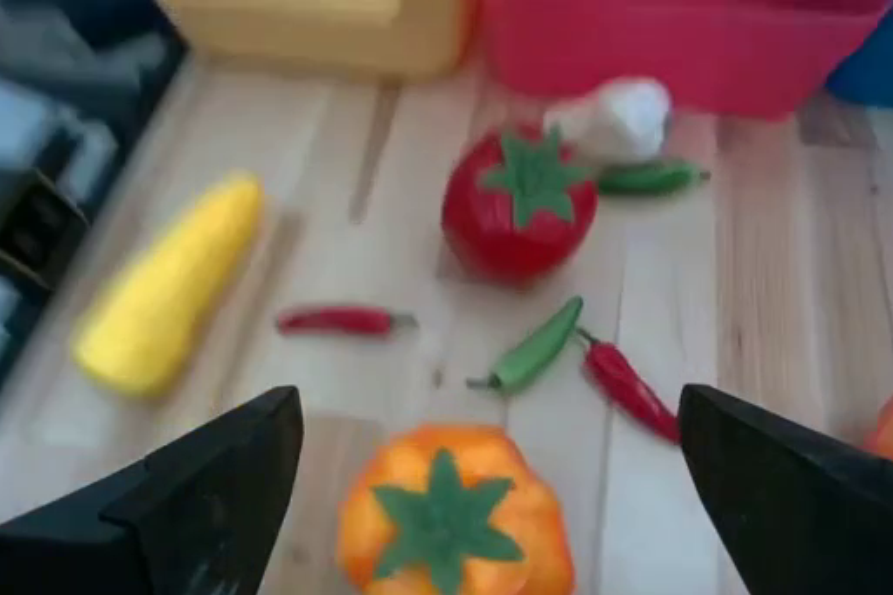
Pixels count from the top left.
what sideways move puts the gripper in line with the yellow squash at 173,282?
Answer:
Lining my fingers up with the yellow squash at 173,282 takes a sideways move of 12.7 centimeters left.
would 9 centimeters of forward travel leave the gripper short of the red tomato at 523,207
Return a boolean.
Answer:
true
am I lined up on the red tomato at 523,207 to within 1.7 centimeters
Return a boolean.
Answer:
false
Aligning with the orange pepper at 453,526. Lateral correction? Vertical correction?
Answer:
Lining up the fingers on the orange pepper at 453,526 means moving them 0.6 centimeters left and 6.4 centimeters down.
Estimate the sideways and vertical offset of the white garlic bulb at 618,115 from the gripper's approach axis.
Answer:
The in-plane displacement from the gripper axis to the white garlic bulb at 618,115 amounts to 7.5 centimeters right and 5.0 centimeters up.
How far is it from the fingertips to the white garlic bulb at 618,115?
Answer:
The white garlic bulb at 618,115 is located 21.4 centimeters from the end effector's fingertips.
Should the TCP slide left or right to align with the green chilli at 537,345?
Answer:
From the hand's current position, the green chilli at 537,345 is to the right.
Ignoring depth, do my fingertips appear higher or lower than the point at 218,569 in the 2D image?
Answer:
In the 2D image, the fingertips appear higher than the point at 218,569.
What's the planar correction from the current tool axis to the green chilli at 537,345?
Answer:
The in-plane displacement from the gripper axis to the green chilli at 537,345 amounts to 3.2 centimeters right and 4.4 centimeters down.
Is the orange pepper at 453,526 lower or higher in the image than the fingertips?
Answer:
In the image, the orange pepper at 453,526 appears lower than the fingertips.
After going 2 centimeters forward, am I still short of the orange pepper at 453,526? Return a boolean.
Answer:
true
